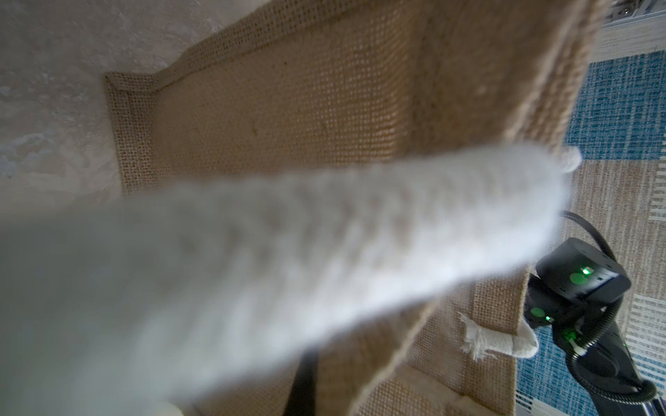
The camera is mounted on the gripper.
Query: Distance, point (70,201) to point (309,364) (centimeters)? Leave out the unit.
Result: 19.2
Query: Say which is more distant from the camera: point (69,72) or point (591,205).
Result: point (591,205)
Query: How far back from the lens is point (228,60) (centimeters)? Leave out the unit.
Result: 10.9
